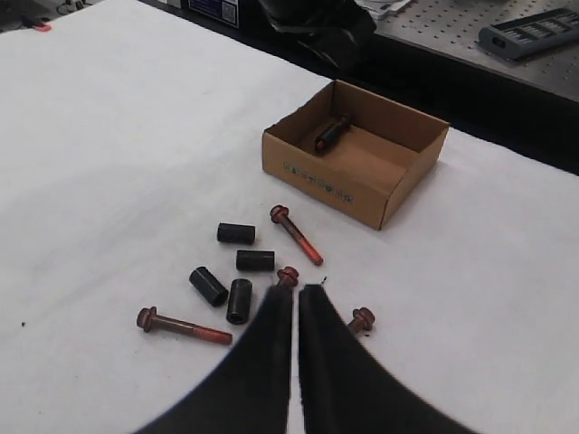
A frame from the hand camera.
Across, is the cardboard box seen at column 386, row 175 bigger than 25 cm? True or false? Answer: False.
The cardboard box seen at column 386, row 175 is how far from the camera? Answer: 49.1 cm from the camera.
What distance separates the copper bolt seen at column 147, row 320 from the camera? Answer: Roughly 34.0 cm from the viewpoint.
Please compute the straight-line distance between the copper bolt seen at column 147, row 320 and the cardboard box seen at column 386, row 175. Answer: About 28.9 cm.
